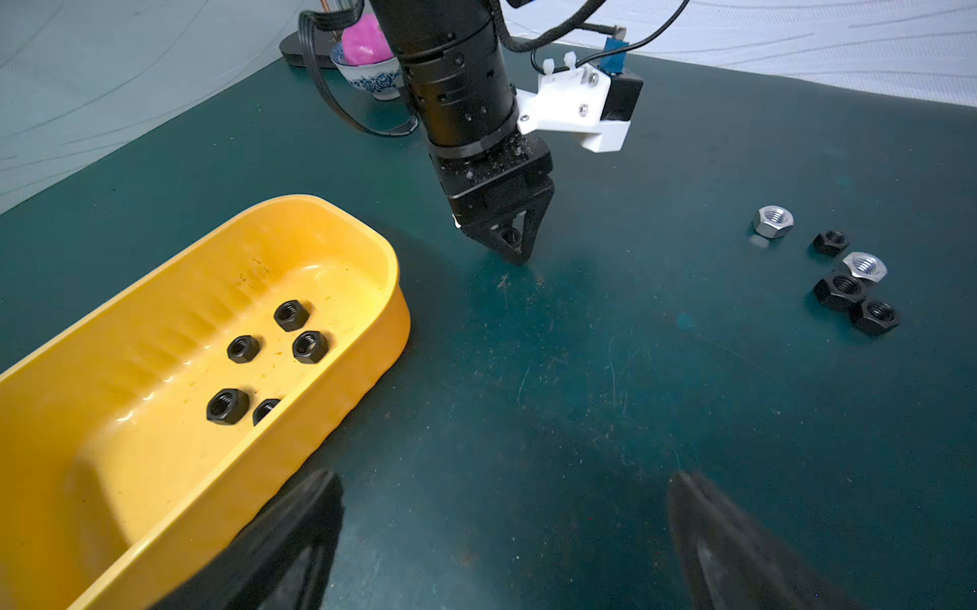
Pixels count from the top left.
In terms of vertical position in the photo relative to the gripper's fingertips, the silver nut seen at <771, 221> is further up.
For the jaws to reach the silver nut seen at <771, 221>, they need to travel 23 centimetres right, 1 centimetre up and 23 centimetres forward.
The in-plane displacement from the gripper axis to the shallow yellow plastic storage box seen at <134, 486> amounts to 23 centimetres left and 11 centimetres down.
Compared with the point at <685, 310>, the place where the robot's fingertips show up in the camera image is lower.
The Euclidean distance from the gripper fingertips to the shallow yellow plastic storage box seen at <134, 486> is 27 centimetres.
